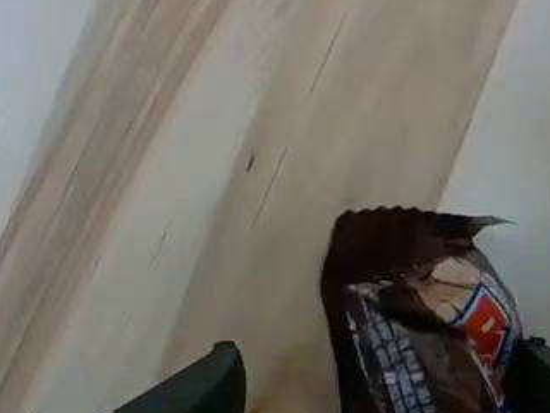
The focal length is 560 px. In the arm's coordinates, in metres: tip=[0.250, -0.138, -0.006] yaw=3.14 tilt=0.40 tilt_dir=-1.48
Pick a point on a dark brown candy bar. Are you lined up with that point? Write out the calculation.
Dark brown candy bar: pixel (439, 403)
Where the gripper would land: (382, 365)
Gap right in the image ≈ 0.010 m
Gap up in the image ≈ -0.005 m
Image right, in the arm's axes = (cos(yaw), sin(yaw)) = (cos(3.14), sin(3.14)) = (-1.000, 0.002)
Image up, in the arm's axes = (-sin(yaw), cos(yaw)) = (-0.002, -1.000)
Move = gap right × image right + gap up × image up = 0.010 × (-1.000, 0.002) + (-0.005) × (-0.002, -1.000) = (-0.010, 0.005) m
New position = tip + move = (0.250, -0.138) + (-0.010, 0.005) = (0.240, -0.133) m
Distance to move = √((-0.010)² + 0.005²) = 0.011 m
Lined up (within 0.02 m)? 0.011 < 0.02, so yes
